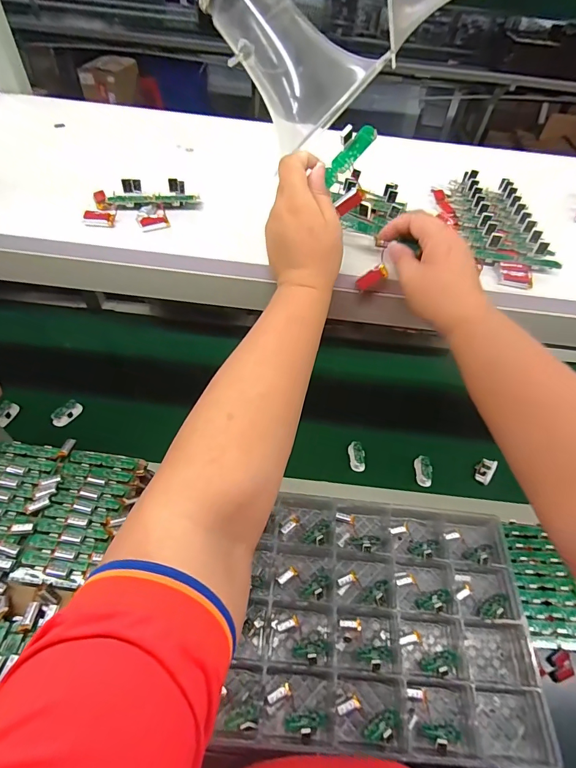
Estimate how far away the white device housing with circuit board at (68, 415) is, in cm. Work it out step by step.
Endpoints: (51, 424), (81, 404)
Physical span ≈ 7.3 cm
Span in the image = √((81 - 51)² + (424 - 404)²) = 36 px
Focal length ≈ 390 px
Distance = focal length · physical span / span in the image = 390 · 7.3 / 36 = 79.1 cm
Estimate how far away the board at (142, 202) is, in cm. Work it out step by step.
Endpoints: (85, 210), (202, 207)
Physical span ≈ 12.8 cm
Span in the image = √((202 - 85)² + (210 - 207)²) = 117 px
Distance = focal length · physical span / span in the image = 390 · 12.8 / 117 = 42.7 cm
